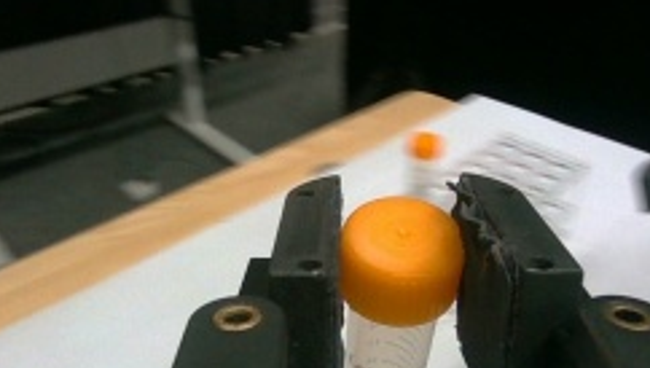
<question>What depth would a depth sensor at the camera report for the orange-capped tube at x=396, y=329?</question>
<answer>0.09 metres</answer>
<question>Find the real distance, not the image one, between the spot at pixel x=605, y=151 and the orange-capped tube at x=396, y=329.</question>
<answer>0.61 metres</answer>
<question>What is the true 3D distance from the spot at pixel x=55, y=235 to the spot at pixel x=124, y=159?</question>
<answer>0.41 metres</answer>
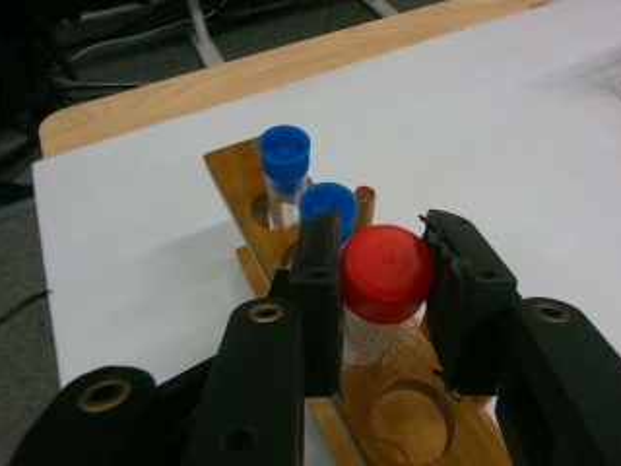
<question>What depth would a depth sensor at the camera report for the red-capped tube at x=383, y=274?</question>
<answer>0.09 metres</answer>
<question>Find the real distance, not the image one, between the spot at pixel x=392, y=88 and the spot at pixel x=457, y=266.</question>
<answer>0.32 metres</answer>
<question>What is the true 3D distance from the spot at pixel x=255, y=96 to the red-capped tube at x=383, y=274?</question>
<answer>0.31 metres</answer>
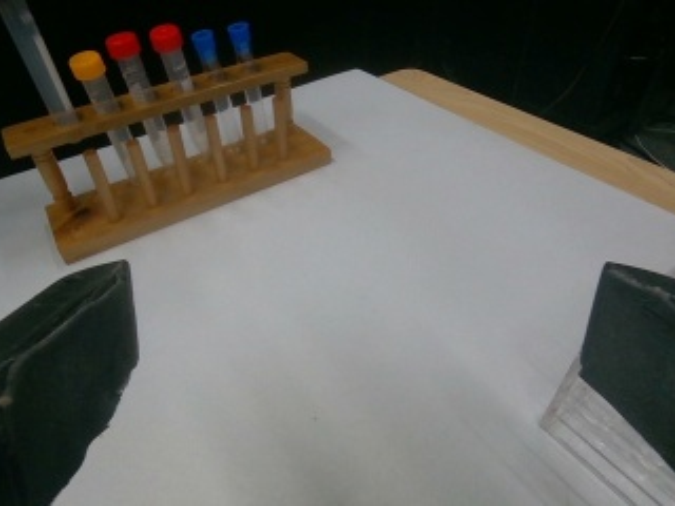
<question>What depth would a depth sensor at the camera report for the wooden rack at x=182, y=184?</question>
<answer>0.37 metres</answer>
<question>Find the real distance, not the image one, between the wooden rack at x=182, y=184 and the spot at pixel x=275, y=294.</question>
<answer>0.13 metres</answer>
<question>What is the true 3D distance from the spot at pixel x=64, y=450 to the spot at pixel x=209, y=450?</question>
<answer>0.18 metres</answer>
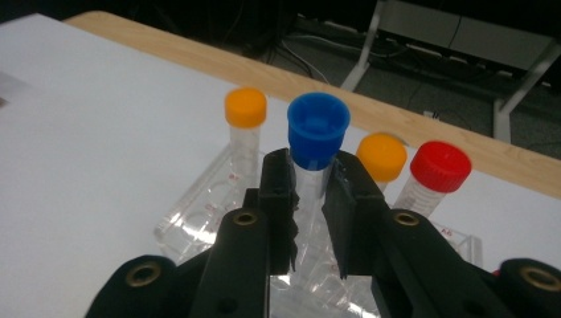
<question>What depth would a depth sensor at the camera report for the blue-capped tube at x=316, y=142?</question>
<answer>0.06 metres</answer>
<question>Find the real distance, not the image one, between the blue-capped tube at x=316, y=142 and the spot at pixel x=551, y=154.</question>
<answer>1.73 metres</answer>
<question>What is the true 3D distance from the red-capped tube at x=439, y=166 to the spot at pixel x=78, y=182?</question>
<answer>0.27 metres</answer>
